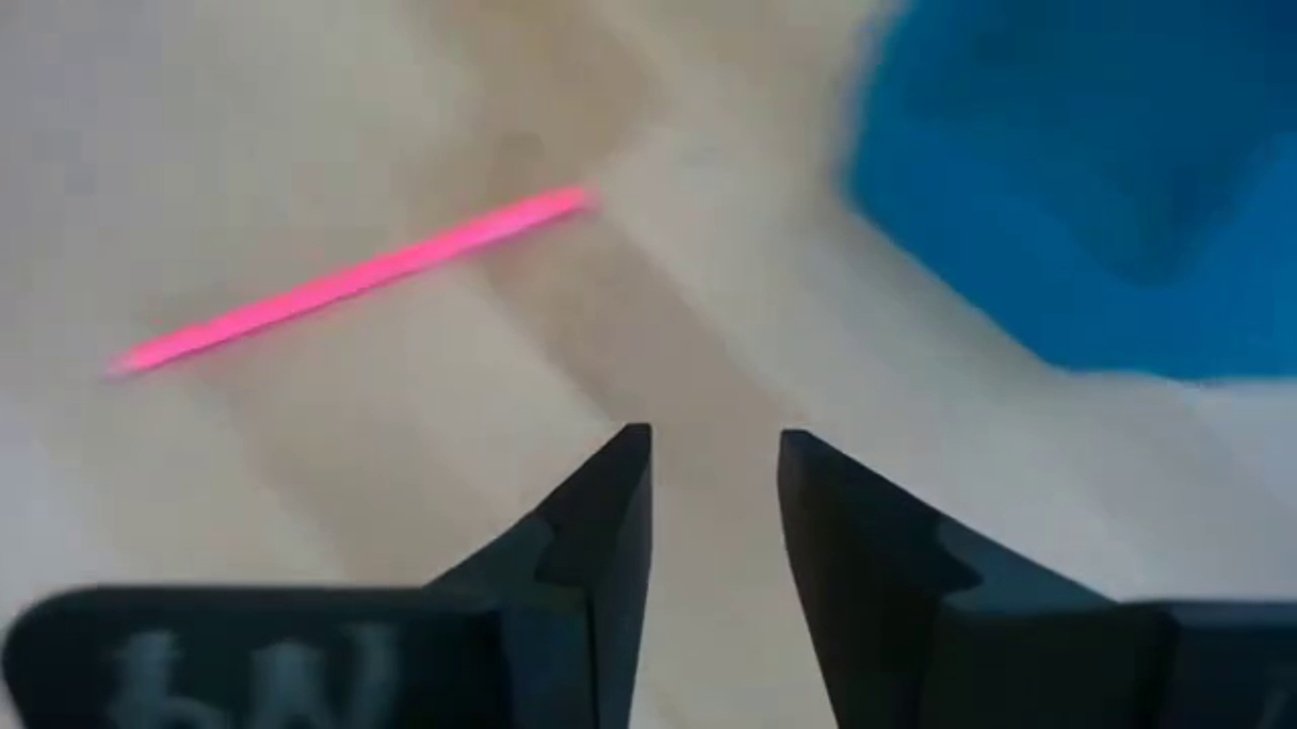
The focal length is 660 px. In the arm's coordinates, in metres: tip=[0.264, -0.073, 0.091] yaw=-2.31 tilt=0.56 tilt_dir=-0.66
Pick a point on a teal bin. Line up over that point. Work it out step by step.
Teal bin: at (1097, 183)
Spot straight below the gripper: (697, 486)
Offset right in the image ≈ 0.140 m
Offset up in the image ≈ 0.102 m
Image right, in the arm's axes = (cos(yaw), sin(yaw)) = (cos(-2.31), sin(-2.31)) = (-0.674, -0.739)
Image up, in the arm's axes = (-sin(yaw), cos(yaw)) = (0.739, -0.674)
Move = offset right · image right + offset up · image up = 0.140 · (-0.674, -0.739) + 0.102 · (0.739, -0.674) = (-0.019, -0.172) m
Goal = tip + move = (0.264, -0.073) + (-0.019, -0.172) = (0.245, -0.245) m
Distance to move = √((-0.019)² + (-0.172)²) = 0.173 m
Lined up already (within 0.02 m)? 0.173 ≥ 0.02, so no
